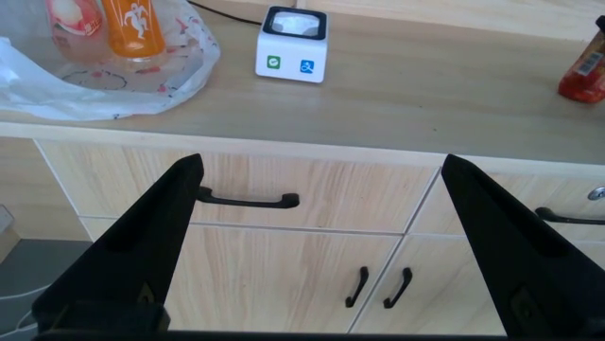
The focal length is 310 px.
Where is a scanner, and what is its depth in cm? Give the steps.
Pixel: (294, 43)
Opposite edges: (257, 39), (327, 48)
Span in pixels = √((327 - 257)² + (48 - 39)²) = 71 px
True span ≈ 9.1 cm
Depth = focal length · true span / span in pixels = 310 · 9.1 / 71 = 39.7 cm
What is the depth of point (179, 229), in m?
0.104
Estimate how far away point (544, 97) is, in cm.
50.5
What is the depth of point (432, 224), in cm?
43.5
